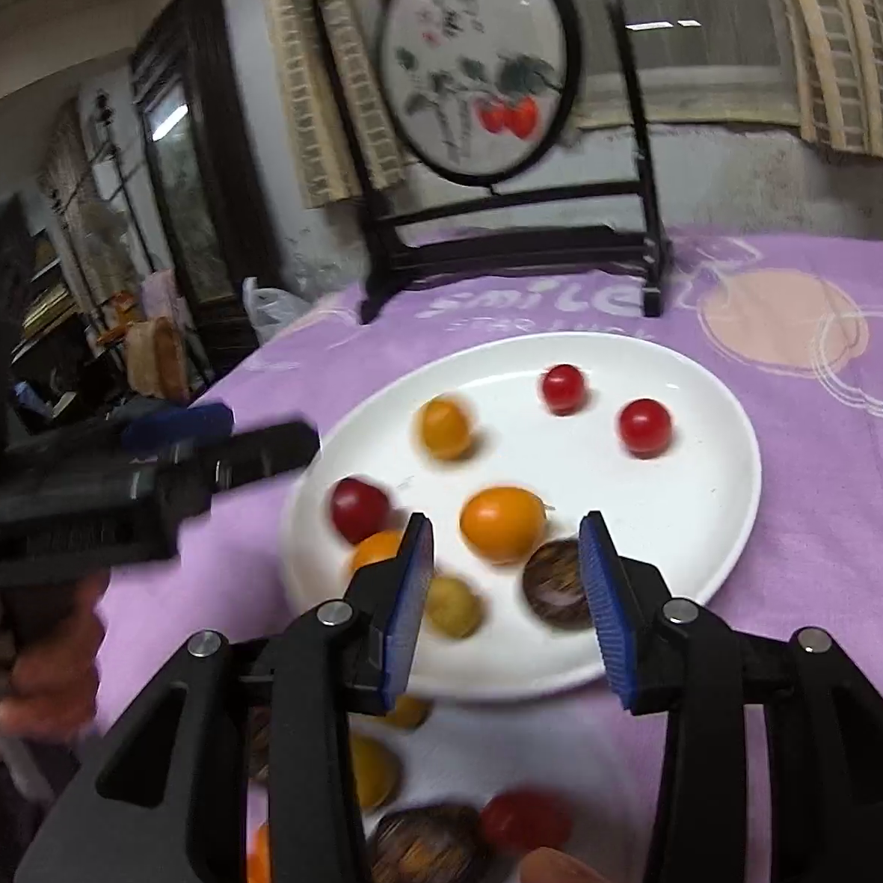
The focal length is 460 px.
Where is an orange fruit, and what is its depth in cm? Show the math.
Pixel: (501, 522)
Edge pixels: (460, 525), (545, 525)
Size in the image = 545 - 460 = 85 px
Physical size ≈ 3.9 cm
Distance from the camera = focal length · physical size / size in the image = 460 · 3.9 / 85 = 21.1 cm
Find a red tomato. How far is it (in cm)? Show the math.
Pixel: (647, 428)
Edge pixels: (644, 398), (644, 457)
Size in the image = 457 - 398 = 59 px
Physical size ≈ 3.2 cm
Distance from the camera = focal length · physical size / size in the image = 460 · 3.2 / 59 = 24.9 cm
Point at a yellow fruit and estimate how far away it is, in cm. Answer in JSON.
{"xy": [376, 769], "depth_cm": 12.4}
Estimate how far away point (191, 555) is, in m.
0.260
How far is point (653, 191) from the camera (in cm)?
38.6
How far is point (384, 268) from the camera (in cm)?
55.8
